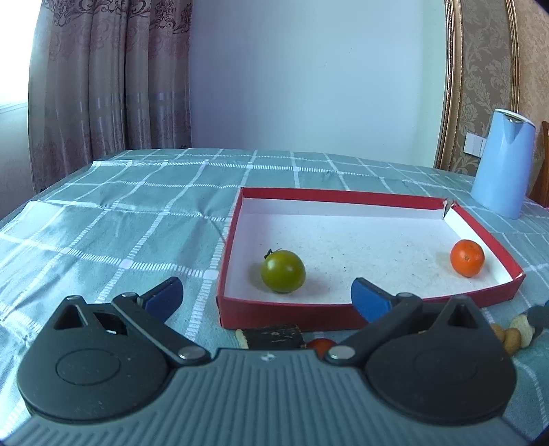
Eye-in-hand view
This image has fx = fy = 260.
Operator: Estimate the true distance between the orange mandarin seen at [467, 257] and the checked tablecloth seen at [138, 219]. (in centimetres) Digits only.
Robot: 39
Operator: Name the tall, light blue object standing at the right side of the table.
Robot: a jug
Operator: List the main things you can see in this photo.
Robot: tray, two round fruits, jug, tablecloth, curtains, gripper
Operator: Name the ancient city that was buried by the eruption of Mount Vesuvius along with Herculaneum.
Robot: Pompeii
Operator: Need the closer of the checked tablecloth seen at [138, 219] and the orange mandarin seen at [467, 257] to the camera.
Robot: orange mandarin
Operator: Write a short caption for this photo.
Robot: A robot gripper reaches toward a red and white tray holding two round fruits on a checked tablecloth.
